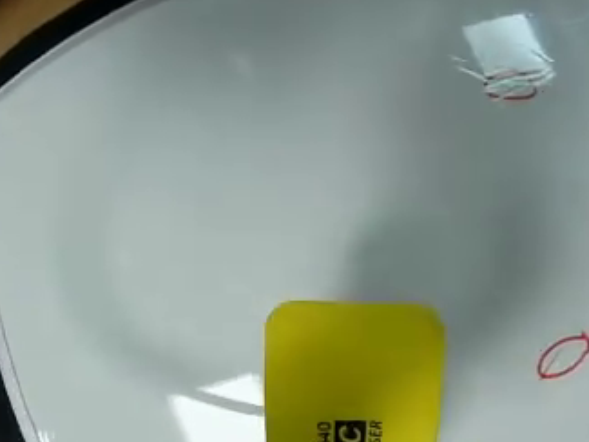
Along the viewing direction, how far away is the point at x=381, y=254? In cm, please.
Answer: 18.5 centimeters.
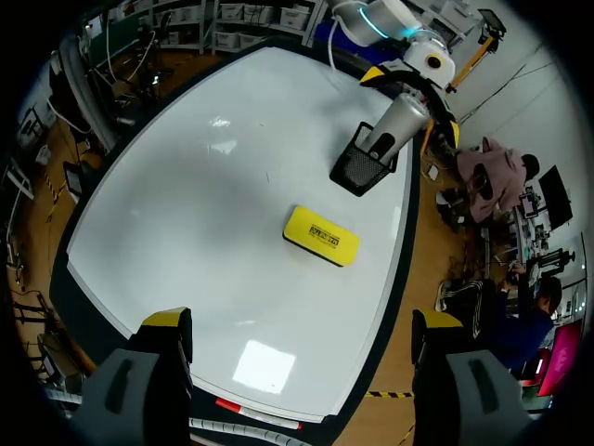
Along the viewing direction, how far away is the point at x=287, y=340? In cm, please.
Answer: 24.2 centimeters.
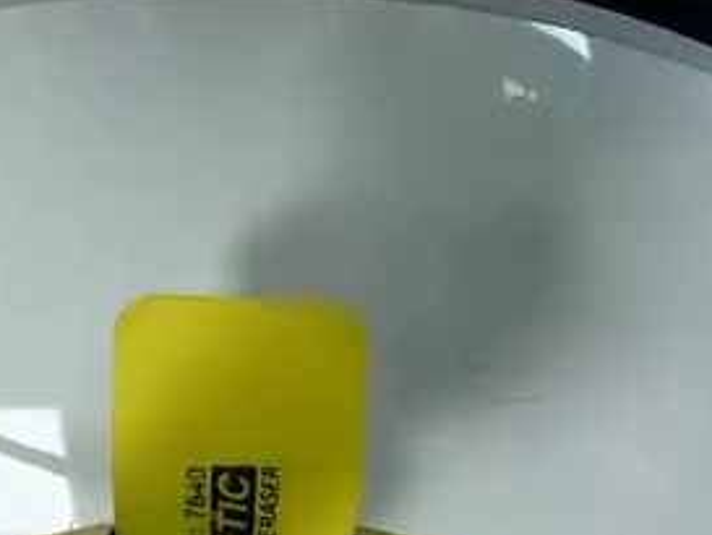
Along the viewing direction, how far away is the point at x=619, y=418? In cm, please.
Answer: 20.7 centimeters.
